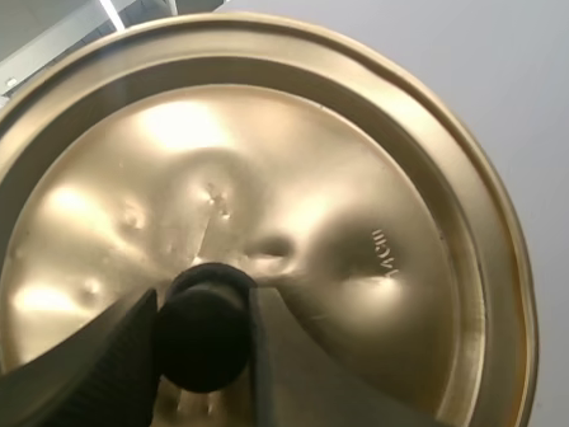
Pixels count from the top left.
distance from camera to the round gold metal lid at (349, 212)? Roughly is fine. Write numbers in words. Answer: fourteen centimetres
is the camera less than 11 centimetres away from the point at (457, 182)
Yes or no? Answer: no
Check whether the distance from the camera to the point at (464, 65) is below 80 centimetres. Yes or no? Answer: yes
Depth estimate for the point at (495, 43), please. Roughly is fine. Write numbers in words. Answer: forty-three centimetres
